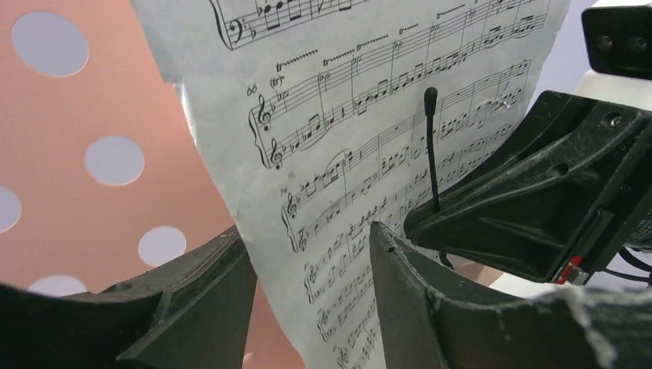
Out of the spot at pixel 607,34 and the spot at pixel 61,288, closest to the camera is the spot at pixel 61,288.
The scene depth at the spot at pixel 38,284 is 129 mm.
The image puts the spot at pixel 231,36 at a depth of 82 mm.
